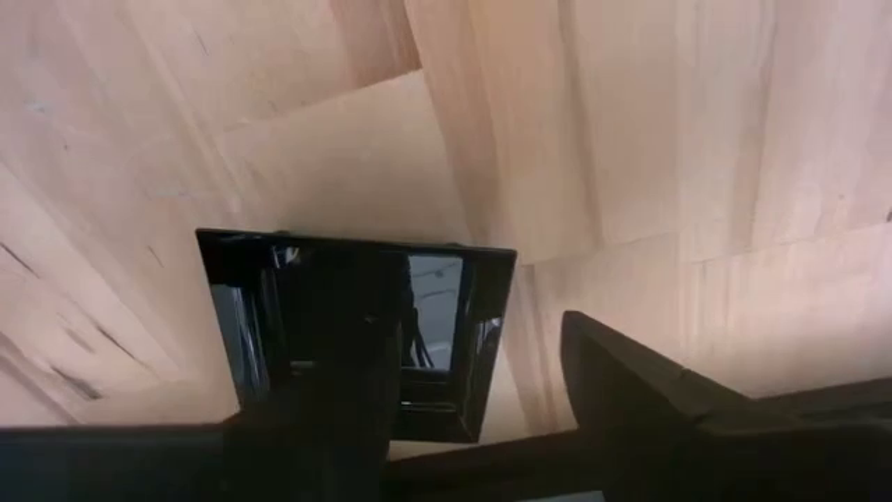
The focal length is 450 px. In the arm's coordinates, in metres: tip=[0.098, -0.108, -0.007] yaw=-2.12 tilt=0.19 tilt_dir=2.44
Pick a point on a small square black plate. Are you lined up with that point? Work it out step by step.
Small square black plate: at (420, 314)
Going straight down, the gripper lands at: (486, 330)
Offset right in the picture: about -0.015 m
Offset up in the picture: about 0.012 m
Picture right, in the arm's axes = (cos(yaw), sin(yaw)) = (cos(-2.12), sin(-2.12)) = (-0.522, -0.853)
Picture up, in the arm's axes = (-sin(yaw), cos(yaw)) = (0.853, -0.522)
Move = offset right * picture right + offset up * picture up = -0.015 * (-0.522, -0.853) + 0.012 * (0.853, -0.522) = (0.018, 0.007) m
Goal = tip + move = (0.098, -0.108) + (0.018, 0.007) = (0.116, -0.101) m
Length of the move = sqrt(0.018^2 + 0.007^2) = 0.019 m
Lined up (within 0.02 m)? 0.019 < 0.02, so yes
